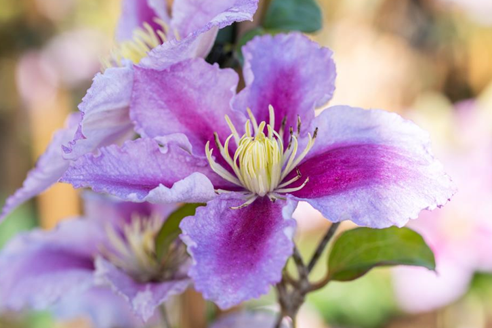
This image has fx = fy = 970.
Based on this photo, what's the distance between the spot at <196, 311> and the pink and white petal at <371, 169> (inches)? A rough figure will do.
4 inches
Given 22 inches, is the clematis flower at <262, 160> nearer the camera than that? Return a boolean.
true
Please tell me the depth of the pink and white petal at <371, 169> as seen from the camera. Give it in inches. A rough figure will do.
11 inches
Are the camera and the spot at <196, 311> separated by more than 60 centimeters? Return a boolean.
false
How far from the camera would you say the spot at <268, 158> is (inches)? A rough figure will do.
11 inches
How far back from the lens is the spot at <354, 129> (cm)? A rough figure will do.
28 centimeters
